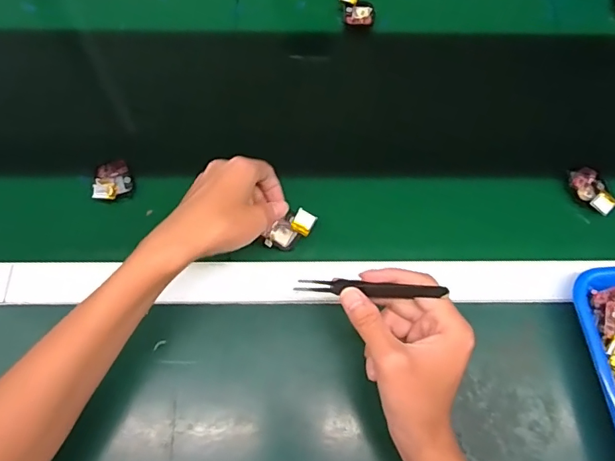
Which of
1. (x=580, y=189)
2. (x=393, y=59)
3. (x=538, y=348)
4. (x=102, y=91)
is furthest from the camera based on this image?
(x=102, y=91)

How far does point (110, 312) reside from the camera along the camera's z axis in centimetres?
33.0

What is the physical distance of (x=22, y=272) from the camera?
445 millimetres

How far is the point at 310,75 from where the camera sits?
60.6 cm

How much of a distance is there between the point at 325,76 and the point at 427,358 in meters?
0.399

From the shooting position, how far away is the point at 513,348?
0.437m

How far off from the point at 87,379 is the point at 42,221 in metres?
0.209

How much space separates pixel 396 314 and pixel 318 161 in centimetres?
32.2

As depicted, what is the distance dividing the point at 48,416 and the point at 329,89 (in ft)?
1.567

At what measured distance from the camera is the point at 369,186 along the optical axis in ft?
1.660

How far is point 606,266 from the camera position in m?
0.463

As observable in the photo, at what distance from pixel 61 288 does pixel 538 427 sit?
45.6cm

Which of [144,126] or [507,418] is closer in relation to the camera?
[507,418]

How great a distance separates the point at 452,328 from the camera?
0.350 meters

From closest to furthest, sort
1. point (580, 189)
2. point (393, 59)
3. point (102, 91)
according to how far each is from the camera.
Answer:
point (580, 189)
point (393, 59)
point (102, 91)

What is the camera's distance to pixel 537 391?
431 mm

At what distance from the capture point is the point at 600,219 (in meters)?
0.503

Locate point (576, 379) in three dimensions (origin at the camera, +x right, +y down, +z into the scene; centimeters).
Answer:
(23.6, 13.2, 42.6)

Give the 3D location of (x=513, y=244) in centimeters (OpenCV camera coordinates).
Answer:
(21.1, 1.4, 49.2)

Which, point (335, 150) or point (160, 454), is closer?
point (160, 454)

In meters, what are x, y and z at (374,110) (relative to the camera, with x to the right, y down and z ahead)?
(0.089, -0.162, 0.642)

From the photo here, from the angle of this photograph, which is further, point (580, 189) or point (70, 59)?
point (70, 59)

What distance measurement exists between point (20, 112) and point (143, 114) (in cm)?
17.0
